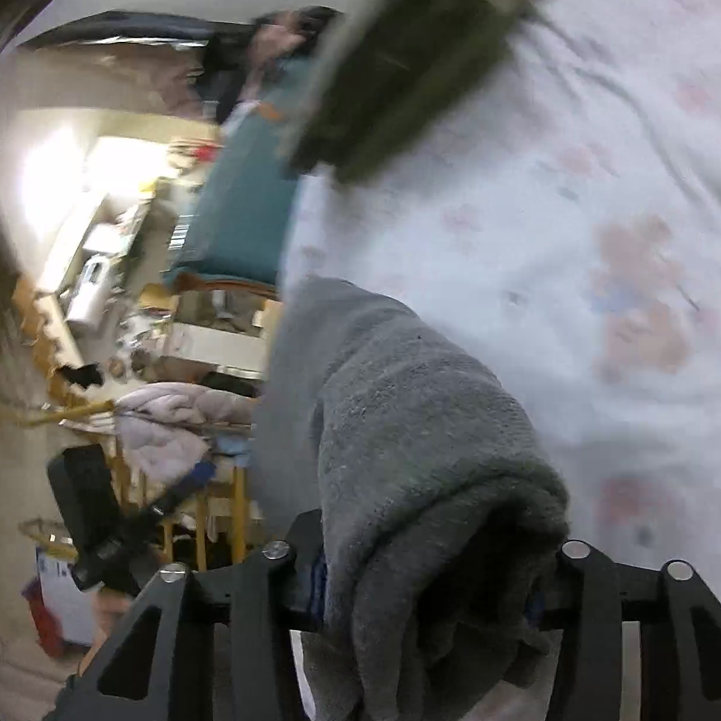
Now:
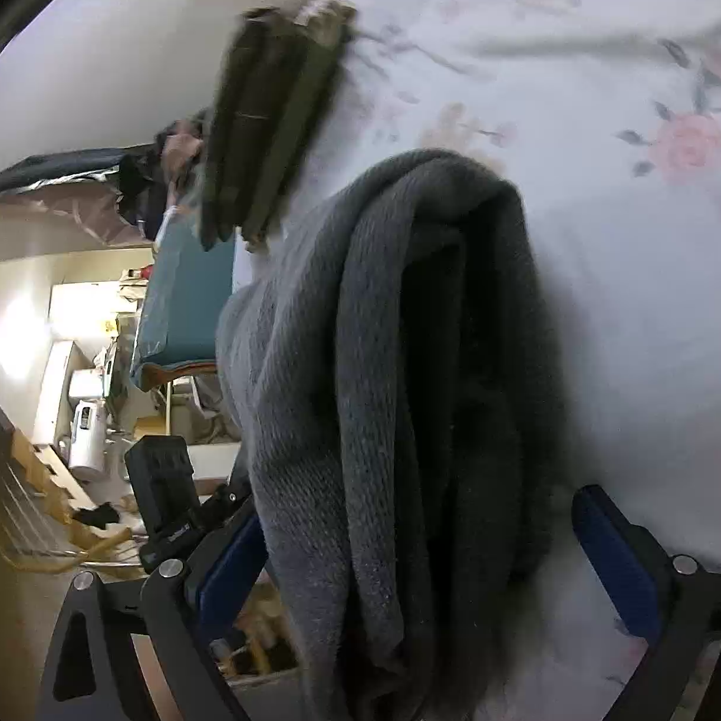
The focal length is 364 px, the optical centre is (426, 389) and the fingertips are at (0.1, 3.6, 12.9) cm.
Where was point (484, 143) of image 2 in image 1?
[677, 305]
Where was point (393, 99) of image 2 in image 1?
[580, 143]
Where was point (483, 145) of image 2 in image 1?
[675, 306]
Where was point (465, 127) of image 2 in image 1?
[665, 262]
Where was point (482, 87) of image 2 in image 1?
[702, 235]
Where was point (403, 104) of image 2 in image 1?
[593, 162]
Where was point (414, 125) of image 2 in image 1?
[600, 201]
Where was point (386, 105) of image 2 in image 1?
[567, 142]
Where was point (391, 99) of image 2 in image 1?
[576, 141]
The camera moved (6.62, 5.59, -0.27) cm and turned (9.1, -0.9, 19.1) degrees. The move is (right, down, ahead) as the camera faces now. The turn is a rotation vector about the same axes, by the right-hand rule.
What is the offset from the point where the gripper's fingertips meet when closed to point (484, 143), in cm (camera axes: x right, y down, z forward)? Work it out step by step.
In image 1: (677, 305)
Lens distortion: too large to triangulate
Depth by eye ≈ 12.3 cm
Right of the camera ≈ 2.4 cm
Down from the camera ≈ -10.1 cm
From the fingertips = (right, down, depth) - fingertips = (2.4, -10.1, 12.3) - (0.1, 3.6, 12.9) = (2.3, -13.7, -0.6) cm
Between the fingers? no
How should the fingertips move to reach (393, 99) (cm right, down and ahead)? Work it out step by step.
In image 1: (580, 143)
Lens distortion: too large to triangulate
Depth by eye ≈ 18.5 cm
Right of the camera ≈ -2.2 cm
Down from the camera ≈ -19.3 cm
From the fingertips = (right, down, depth) - fingertips = (-2.2, -19.3, 18.5) - (0.1, 3.6, 12.9) = (-2.3, -22.9, 5.6) cm
Between the fingers? no
